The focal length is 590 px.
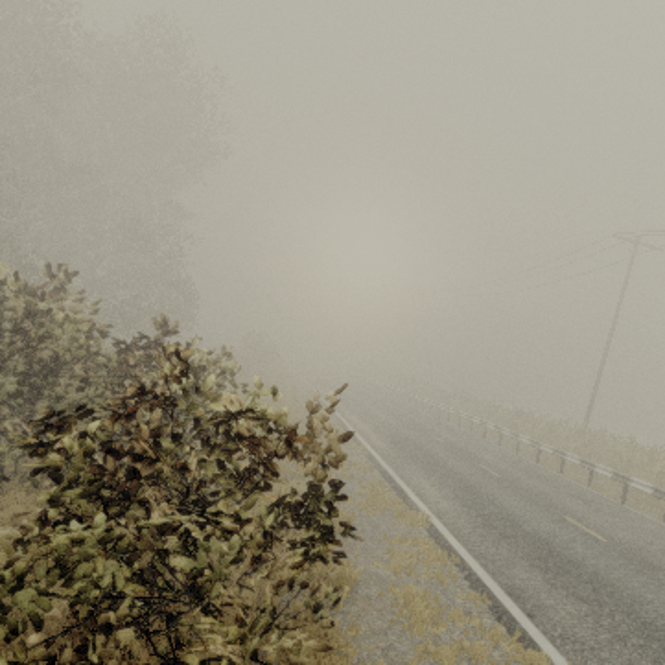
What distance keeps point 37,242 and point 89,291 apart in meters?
3.95

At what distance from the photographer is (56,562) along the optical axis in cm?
375

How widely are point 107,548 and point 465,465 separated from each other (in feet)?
51.4

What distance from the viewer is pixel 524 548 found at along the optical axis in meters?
10.2

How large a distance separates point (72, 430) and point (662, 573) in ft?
32.9

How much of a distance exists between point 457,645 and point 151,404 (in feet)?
15.5

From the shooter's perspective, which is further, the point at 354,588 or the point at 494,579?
the point at 494,579

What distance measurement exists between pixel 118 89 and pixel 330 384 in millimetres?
24833

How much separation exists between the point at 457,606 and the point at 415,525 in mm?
3796

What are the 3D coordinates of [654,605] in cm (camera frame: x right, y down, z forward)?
(491, 416, 804)

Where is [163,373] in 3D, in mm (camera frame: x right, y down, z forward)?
(-1210, 332, 4488)

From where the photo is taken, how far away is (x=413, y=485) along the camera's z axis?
47.6ft

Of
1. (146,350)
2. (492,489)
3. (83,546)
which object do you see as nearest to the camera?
(83,546)

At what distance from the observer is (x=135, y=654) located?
11.5ft

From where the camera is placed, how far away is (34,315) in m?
9.77

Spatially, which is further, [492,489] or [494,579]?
[492,489]

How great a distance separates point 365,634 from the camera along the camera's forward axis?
6581 millimetres

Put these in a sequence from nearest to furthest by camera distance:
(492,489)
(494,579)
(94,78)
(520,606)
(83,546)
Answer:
(83,546)
(520,606)
(494,579)
(492,489)
(94,78)

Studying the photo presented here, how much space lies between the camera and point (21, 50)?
25.2m

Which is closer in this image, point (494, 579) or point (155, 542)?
point (155, 542)

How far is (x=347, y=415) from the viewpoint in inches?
1103

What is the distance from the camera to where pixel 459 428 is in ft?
102
